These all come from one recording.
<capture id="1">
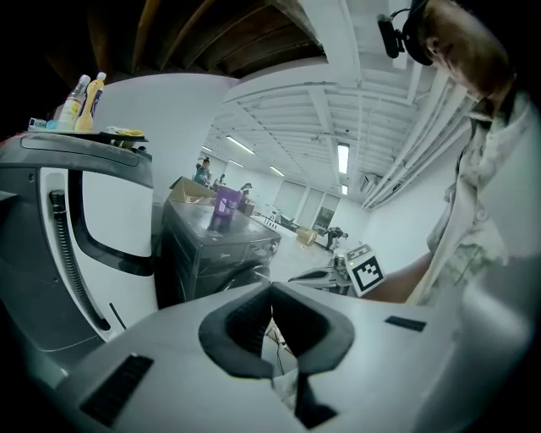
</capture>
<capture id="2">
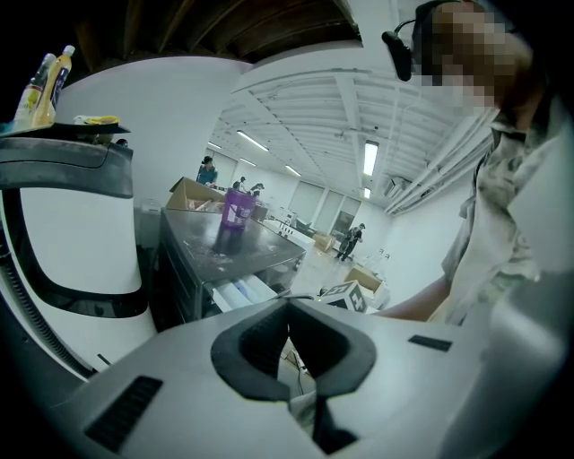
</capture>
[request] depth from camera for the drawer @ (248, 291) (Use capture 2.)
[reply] About 36.8 cm from the camera.
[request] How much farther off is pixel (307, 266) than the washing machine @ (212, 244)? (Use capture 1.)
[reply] Something like 260.7 cm.
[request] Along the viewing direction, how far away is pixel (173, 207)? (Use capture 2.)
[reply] I'd say 87.5 cm.
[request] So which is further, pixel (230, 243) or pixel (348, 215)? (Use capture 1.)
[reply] Pixel (348, 215).
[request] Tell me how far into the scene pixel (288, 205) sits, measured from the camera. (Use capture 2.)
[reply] It's 481.3 cm away.
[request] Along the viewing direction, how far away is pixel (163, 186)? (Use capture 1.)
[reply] Roughly 130.2 cm.
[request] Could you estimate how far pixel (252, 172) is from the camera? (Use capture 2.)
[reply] Close to 494.4 cm.
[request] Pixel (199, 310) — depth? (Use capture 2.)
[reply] Close to 28.1 cm.
